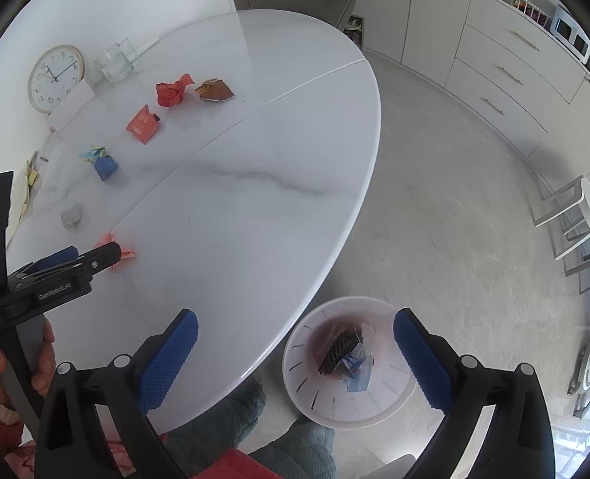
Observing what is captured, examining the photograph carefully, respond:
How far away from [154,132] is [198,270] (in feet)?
0.814

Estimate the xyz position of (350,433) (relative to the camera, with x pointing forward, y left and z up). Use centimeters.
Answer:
(69.9, -21.9, -76.7)

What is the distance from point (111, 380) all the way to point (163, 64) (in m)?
0.660

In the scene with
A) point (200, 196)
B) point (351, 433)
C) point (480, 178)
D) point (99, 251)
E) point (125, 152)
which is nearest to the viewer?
point (99, 251)

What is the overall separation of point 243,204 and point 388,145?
3.737 feet

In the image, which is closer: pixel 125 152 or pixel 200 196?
pixel 200 196

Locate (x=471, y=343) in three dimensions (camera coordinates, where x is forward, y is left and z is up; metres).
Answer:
(0.750, -0.754, -0.439)

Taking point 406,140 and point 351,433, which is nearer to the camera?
point 351,433

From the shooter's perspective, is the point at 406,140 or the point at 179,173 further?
the point at 406,140

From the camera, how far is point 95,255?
13.5 centimetres

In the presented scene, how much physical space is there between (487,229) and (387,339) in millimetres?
905

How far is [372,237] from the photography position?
964 mm

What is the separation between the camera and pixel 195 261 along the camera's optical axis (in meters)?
0.217

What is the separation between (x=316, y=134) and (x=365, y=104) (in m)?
0.088

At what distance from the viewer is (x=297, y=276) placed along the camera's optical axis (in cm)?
20.0

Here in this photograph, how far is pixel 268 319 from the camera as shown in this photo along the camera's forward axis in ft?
0.627

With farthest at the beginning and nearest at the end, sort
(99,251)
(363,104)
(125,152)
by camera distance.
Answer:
(125,152), (363,104), (99,251)

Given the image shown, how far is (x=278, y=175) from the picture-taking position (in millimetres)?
238

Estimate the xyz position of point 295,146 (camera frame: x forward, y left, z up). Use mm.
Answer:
(249, 0, 101)

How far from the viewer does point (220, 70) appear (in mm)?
338

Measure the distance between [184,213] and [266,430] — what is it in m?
0.947

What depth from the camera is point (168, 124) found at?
300mm

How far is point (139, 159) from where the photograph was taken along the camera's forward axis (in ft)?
0.927
